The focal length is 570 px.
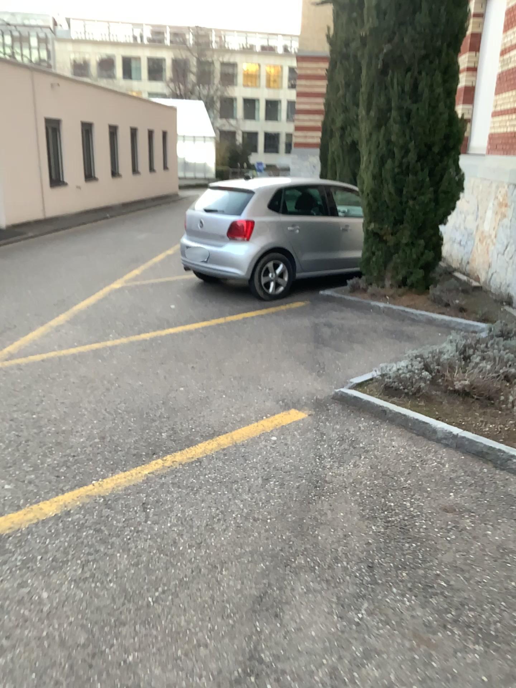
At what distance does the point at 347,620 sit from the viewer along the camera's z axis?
2064 mm

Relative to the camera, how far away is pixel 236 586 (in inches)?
87.8

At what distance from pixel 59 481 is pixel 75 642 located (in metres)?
1.09

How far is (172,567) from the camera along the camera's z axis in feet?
7.62

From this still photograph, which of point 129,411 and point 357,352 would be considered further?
point 357,352

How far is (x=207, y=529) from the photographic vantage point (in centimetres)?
257

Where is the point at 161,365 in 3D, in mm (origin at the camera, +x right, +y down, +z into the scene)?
(-763, 232, 4582)

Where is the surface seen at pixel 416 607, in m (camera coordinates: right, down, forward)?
(0.59, 1.00, 2.12)

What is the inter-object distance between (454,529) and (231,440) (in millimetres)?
1332

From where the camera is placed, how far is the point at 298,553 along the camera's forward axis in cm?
242

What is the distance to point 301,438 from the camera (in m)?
3.43

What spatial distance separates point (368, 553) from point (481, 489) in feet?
2.68

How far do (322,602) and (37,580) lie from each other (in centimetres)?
110

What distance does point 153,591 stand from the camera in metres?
2.19

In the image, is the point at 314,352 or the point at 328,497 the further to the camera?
the point at 314,352

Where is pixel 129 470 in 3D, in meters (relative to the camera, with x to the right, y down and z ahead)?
(-0.66, 0.69, 2.95)

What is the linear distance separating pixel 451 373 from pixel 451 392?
16cm

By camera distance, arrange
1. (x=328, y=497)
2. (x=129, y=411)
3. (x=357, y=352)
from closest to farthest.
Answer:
(x=328, y=497)
(x=129, y=411)
(x=357, y=352)

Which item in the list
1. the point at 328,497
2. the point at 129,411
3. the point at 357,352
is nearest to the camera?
the point at 328,497

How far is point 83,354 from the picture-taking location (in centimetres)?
477

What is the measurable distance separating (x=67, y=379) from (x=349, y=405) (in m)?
2.08

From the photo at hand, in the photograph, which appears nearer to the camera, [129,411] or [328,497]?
[328,497]

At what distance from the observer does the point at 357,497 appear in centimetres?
282
